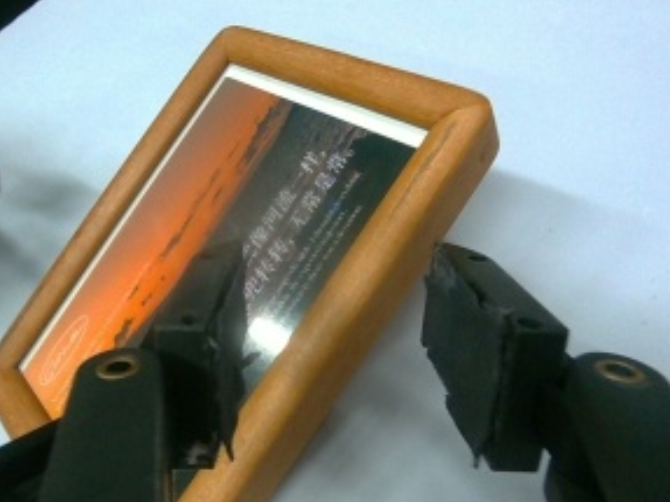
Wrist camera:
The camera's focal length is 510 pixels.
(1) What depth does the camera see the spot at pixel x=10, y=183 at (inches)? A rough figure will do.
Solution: 11 in
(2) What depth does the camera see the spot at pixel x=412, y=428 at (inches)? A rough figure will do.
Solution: 6 in
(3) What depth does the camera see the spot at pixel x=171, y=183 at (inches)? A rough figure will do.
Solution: 7 in
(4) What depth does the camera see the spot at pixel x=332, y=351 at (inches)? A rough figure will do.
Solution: 5 in
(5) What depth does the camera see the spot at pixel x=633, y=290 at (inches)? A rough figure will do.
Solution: 6 in
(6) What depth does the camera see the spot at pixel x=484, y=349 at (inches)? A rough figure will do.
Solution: 3 in
